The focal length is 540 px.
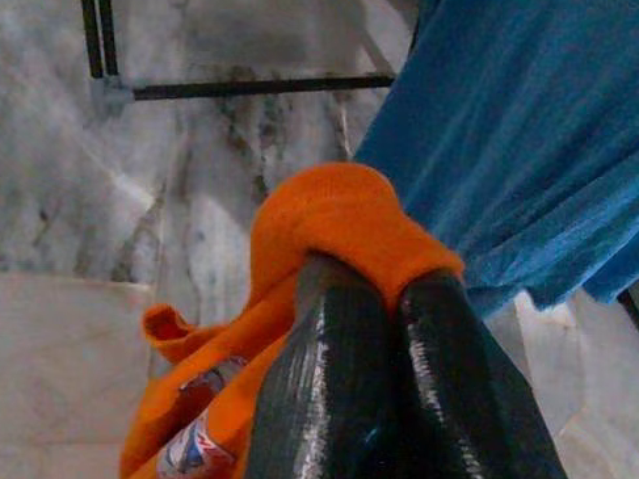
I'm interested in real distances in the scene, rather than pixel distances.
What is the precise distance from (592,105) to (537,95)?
0.062 m

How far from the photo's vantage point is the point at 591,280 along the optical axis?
45.6 cm

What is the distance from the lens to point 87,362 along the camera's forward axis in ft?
2.286

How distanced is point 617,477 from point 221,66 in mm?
1013

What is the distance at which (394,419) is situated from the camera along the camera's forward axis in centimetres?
6.2

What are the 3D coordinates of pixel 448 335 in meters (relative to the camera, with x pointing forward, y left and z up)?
(0.065, -0.016, -0.012)

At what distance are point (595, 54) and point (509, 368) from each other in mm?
432

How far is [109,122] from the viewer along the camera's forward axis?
2.812 ft

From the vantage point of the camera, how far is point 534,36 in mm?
470

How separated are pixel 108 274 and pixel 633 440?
945mm

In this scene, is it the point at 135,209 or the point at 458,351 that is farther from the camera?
the point at 135,209

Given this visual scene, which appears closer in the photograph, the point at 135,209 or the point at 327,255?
the point at 327,255

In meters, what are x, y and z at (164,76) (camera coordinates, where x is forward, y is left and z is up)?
(0.928, 0.266, 0.281)

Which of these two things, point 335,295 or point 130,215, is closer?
point 335,295

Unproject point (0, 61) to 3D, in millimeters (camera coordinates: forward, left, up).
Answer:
(849, 499, 280)

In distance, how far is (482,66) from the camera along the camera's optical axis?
532 millimetres

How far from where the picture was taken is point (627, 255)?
0.427m

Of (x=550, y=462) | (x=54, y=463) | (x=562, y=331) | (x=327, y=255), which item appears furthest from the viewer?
(x=562, y=331)

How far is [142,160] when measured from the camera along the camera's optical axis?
84.6 cm

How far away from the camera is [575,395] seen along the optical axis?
95.0 centimetres

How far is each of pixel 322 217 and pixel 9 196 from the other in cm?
80.1

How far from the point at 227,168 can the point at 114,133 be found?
0.182 metres

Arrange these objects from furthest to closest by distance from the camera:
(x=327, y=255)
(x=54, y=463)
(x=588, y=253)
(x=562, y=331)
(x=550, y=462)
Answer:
(x=562, y=331) → (x=54, y=463) → (x=588, y=253) → (x=327, y=255) → (x=550, y=462)
